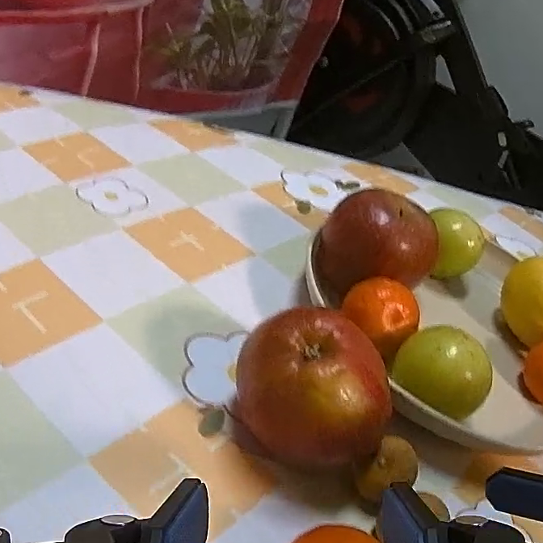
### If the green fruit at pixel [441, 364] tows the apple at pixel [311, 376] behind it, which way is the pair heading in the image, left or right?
Right

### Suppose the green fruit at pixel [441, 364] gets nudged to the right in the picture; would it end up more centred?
No

